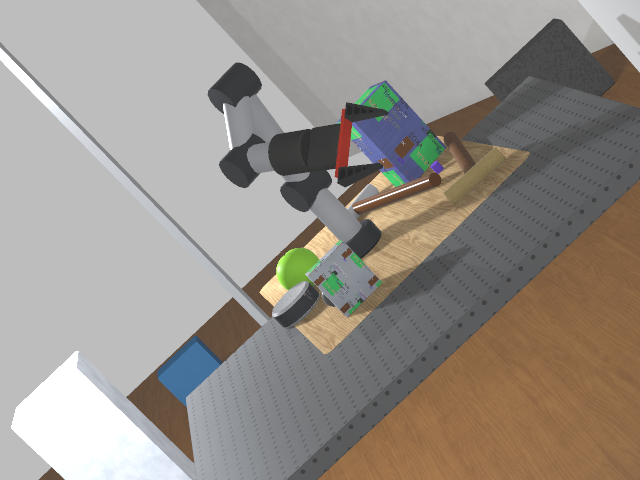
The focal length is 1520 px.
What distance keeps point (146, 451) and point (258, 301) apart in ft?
9.75

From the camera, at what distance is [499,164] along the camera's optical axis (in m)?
2.40

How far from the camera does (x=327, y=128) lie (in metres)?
2.35

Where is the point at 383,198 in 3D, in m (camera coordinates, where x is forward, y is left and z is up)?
(2.702, -0.113, 0.074)

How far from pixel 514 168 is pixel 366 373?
0.44 metres

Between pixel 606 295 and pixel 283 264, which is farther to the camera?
pixel 606 295

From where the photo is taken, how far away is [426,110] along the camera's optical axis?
6.90m

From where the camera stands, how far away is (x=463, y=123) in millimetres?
6483

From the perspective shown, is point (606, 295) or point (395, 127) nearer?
point (395, 127)

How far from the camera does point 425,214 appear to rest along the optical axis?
8.201ft

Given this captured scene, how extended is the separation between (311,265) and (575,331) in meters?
1.48

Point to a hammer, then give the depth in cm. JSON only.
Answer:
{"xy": [392, 195], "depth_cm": 267.3}

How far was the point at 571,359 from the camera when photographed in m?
3.83

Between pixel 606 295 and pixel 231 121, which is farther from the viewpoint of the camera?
pixel 606 295

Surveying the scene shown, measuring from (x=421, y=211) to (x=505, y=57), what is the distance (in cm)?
380.9

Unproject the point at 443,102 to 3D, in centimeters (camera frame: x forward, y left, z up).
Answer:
(676.1, -54.9, 61.1)

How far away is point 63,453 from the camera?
12.274ft

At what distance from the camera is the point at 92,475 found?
12.337 ft
